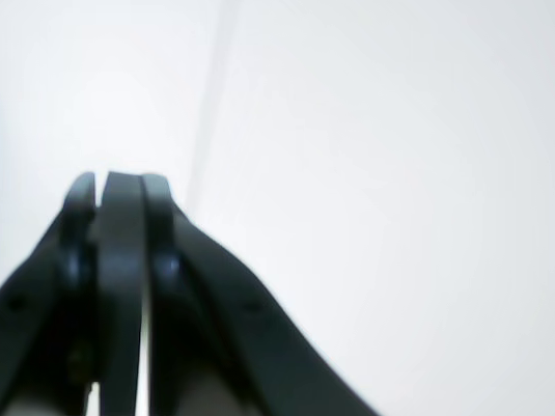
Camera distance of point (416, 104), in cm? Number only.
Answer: 27.0
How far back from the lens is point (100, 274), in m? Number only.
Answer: 0.084
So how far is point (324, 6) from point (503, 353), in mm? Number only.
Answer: 174
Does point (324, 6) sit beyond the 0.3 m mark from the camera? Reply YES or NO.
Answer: NO.
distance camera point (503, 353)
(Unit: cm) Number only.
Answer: 28.8
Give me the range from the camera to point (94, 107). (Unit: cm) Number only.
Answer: 21.3
